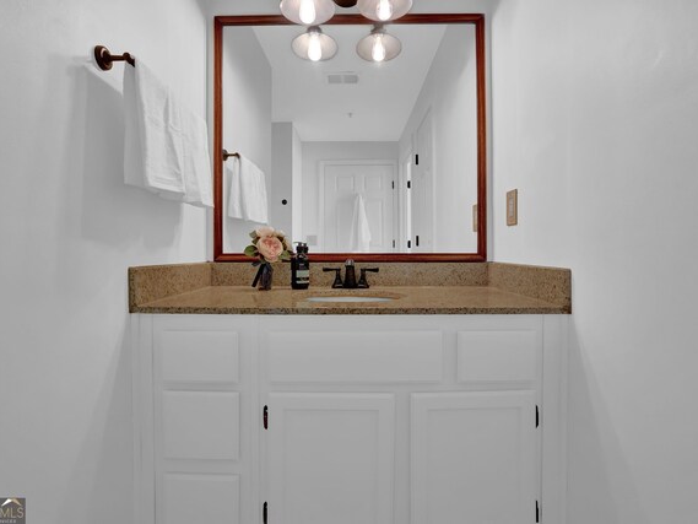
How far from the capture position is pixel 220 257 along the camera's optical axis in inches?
71.9

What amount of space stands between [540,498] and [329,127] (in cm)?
152

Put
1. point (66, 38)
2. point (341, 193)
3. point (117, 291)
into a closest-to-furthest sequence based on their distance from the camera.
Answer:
point (66, 38), point (117, 291), point (341, 193)

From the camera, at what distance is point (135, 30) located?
1.19m

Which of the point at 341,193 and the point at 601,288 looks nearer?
the point at 601,288

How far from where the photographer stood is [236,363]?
3.91 ft

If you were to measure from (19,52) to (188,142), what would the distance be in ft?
1.79

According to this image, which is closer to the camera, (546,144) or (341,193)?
(546,144)

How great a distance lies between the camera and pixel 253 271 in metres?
1.82

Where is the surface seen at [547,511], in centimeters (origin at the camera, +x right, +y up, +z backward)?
(57, -71, -122)

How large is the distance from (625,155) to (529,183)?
1.66ft

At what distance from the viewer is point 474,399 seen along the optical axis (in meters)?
1.20

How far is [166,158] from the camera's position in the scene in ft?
3.87

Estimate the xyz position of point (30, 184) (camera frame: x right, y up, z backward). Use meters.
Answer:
(-0.61, 0.15, -0.80)

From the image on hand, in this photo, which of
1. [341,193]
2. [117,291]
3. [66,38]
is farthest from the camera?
[341,193]

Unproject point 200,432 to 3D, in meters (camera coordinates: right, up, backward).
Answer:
(-0.42, -0.48, -1.19)

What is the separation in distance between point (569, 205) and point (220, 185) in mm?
1342

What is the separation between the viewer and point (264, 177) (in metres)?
1.84

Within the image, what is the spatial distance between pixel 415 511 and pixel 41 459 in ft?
3.06

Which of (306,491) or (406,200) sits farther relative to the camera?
(406,200)

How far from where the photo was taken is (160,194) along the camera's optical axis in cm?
128

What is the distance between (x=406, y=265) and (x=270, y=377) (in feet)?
2.83

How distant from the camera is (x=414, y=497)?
119cm
